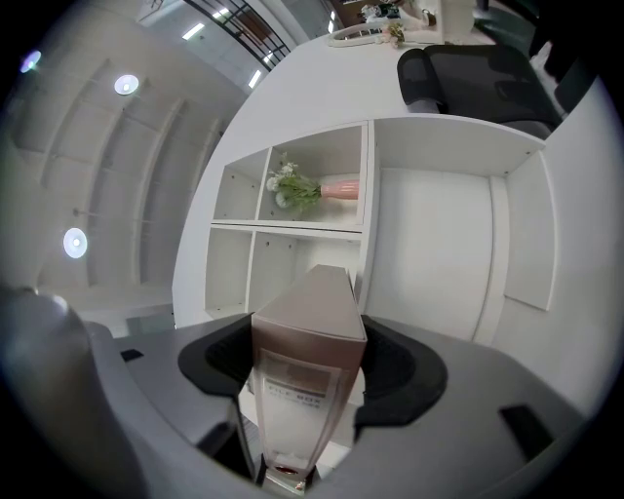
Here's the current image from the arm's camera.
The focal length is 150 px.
Input: distance camera the point at (180, 173)
Report lengths in m. Digits only.
Output: 2.759
Input: In this picture, how far from the camera is the pink vase (m)? Digits only. Not visible? Then just say "N/A".
Output: 0.408
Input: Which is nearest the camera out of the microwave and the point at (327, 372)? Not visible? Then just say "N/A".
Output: N/A
